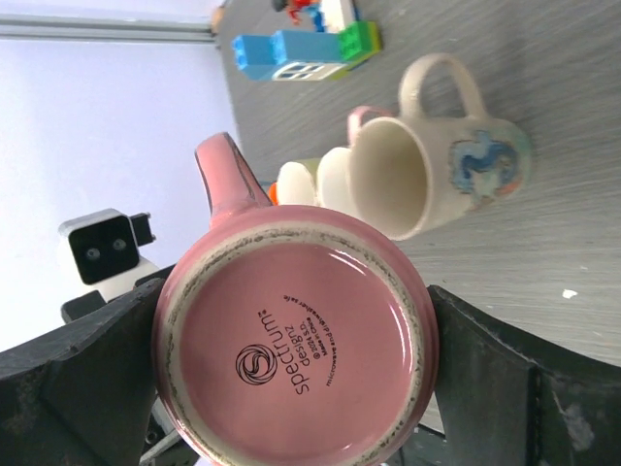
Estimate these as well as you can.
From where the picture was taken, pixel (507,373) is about 8.0 cm away.
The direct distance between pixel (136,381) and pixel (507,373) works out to 8.7 cm.
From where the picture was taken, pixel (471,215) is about 42.3 cm away.
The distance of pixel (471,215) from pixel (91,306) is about 34.6 cm.
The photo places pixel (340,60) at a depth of 47.6 cm.
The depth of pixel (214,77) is 90.5 cm.
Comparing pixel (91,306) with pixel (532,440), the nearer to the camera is pixel (532,440).
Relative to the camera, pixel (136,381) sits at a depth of 10.6 cm.
